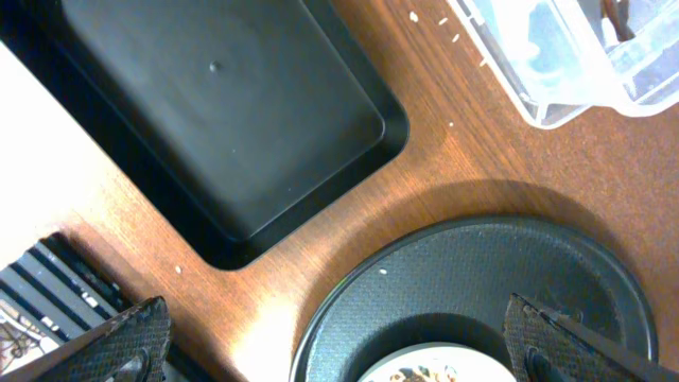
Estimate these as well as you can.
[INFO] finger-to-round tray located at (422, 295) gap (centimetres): 25.4
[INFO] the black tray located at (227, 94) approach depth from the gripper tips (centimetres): 21.3
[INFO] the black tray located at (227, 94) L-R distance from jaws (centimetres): left by 9.2
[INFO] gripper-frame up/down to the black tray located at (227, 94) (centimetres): up by 2.0
